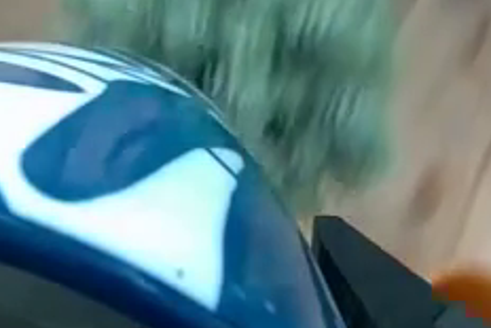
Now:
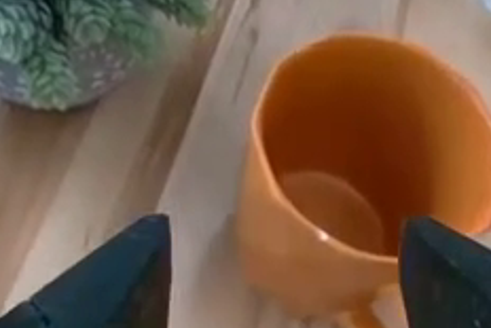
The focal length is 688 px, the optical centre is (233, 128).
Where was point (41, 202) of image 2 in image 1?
hidden
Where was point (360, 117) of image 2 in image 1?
hidden
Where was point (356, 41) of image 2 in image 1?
[480, 277]
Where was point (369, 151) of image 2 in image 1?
hidden
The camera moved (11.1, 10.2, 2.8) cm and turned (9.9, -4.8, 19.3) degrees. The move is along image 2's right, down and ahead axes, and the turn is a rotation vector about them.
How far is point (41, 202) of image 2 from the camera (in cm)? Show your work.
In image 1: hidden, so can't triangulate
Estimated depth ~ 30.0 cm
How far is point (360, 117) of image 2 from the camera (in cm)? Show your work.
In image 1: hidden, so can't triangulate
Estimated depth ~ 28.2 cm
